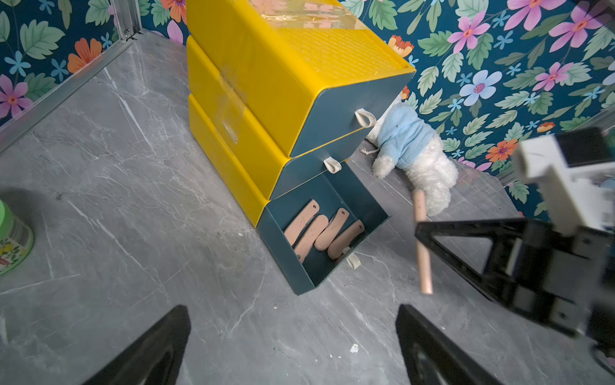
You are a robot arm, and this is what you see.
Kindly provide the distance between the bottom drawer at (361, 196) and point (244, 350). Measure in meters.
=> 0.279
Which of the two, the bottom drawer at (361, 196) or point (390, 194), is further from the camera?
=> point (390, 194)
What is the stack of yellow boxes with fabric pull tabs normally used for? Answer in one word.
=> Storage
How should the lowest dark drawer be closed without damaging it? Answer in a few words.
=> Push its front gently inward
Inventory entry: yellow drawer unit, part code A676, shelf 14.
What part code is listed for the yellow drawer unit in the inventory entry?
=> A676
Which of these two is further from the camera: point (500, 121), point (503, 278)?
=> point (500, 121)
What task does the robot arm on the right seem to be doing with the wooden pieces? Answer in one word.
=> Sorting
